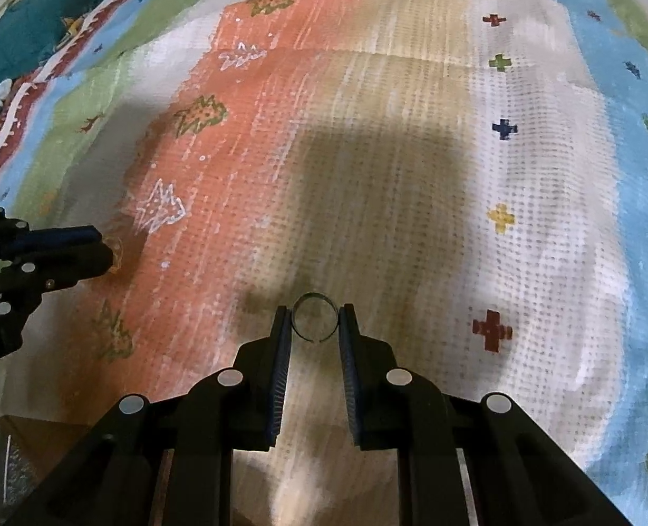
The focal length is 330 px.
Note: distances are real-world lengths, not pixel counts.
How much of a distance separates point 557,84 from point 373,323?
0.644 ft

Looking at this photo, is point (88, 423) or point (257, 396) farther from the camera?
point (88, 423)

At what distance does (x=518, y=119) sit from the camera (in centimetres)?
15.3

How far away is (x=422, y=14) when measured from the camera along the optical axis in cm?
18.8

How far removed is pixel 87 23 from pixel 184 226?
53.2 centimetres

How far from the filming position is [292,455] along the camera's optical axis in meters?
0.13

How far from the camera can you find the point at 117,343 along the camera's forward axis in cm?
15.5

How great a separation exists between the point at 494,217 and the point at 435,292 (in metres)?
0.05

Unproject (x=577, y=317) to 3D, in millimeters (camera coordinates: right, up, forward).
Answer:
(121, -28, 119)

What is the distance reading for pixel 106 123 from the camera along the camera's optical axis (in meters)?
0.21

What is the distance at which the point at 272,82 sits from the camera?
188 mm

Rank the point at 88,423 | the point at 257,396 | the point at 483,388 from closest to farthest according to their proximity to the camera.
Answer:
the point at 257,396
the point at 483,388
the point at 88,423

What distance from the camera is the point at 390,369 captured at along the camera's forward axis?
0.294 feet

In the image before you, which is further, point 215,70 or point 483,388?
point 215,70

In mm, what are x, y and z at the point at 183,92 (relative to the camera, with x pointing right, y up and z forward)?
(-106, 127, 203)

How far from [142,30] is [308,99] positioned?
0.28 m

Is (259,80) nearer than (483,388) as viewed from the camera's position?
No

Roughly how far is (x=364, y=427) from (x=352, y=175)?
123mm

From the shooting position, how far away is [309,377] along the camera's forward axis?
5.37 inches

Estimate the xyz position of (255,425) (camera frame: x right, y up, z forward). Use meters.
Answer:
(-0.016, -0.039, 0.070)

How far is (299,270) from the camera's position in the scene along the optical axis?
151mm

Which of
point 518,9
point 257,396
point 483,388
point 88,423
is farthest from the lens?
point 518,9

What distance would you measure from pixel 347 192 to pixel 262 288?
63 millimetres
